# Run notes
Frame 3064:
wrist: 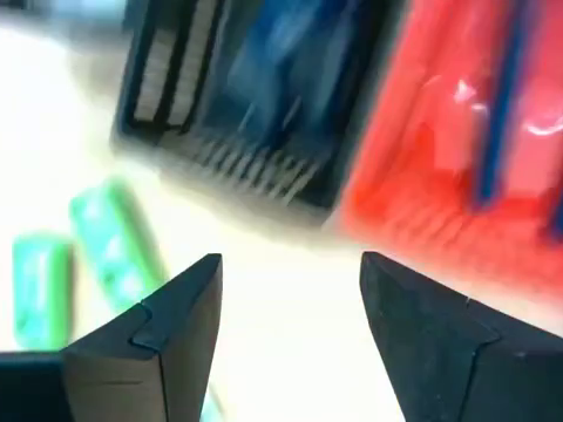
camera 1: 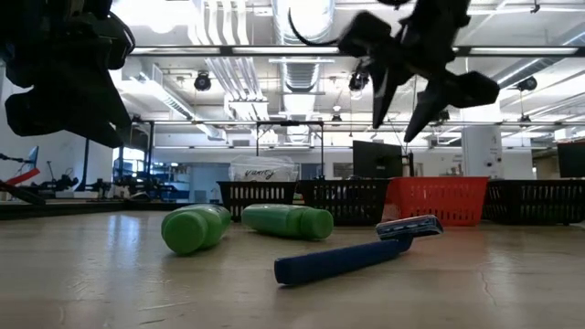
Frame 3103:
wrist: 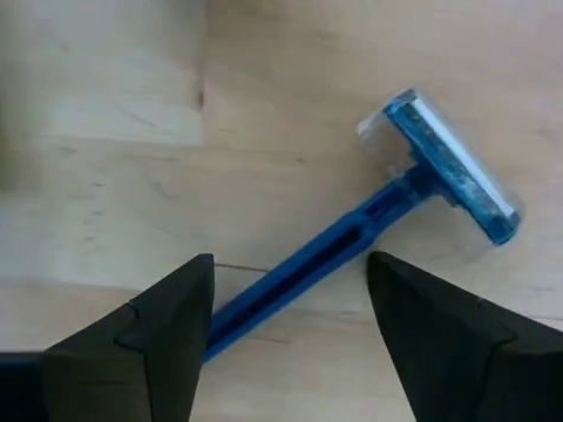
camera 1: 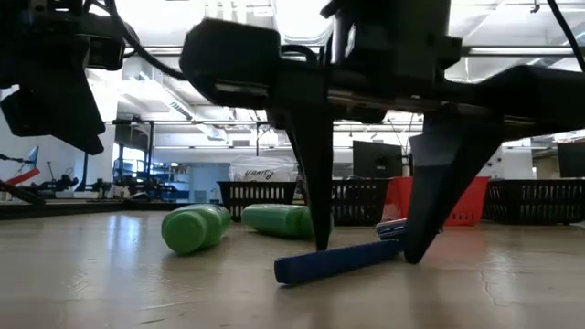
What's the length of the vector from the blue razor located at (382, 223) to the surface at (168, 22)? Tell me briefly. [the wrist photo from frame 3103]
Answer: It's about 0.074 meters.
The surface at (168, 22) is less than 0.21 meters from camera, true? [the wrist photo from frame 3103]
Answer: yes
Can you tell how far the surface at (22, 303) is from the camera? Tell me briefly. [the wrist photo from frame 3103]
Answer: I'd estimate 0.119 meters.
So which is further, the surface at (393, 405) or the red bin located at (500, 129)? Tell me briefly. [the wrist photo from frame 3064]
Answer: That would be the surface at (393, 405).
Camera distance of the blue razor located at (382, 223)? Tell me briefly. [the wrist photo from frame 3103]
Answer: It's roughly 0.100 meters from the lens.
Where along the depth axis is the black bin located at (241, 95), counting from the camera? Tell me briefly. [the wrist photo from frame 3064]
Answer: It's about 0.199 meters away.
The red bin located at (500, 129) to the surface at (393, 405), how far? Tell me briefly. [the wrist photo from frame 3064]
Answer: My estimate is 0.157 meters.
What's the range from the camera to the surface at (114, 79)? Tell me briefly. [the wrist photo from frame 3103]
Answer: Its depth is about 0.098 meters.
